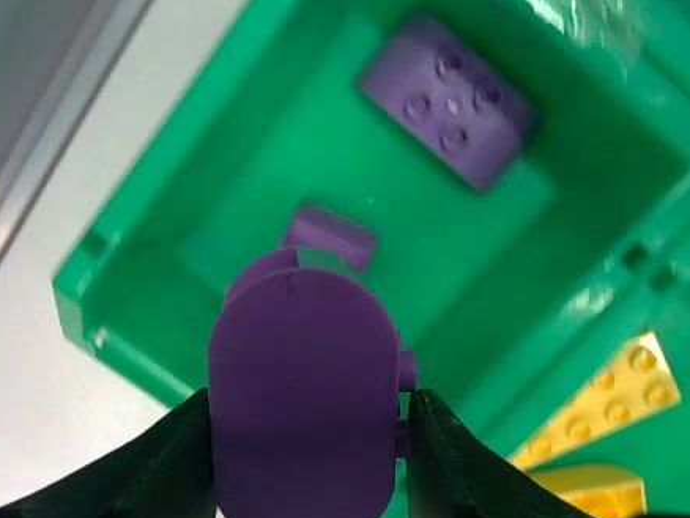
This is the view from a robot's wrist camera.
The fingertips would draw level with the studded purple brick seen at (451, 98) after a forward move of 4 inches.
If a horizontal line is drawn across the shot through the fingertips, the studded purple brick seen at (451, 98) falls above it.
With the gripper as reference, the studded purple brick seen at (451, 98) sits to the right.
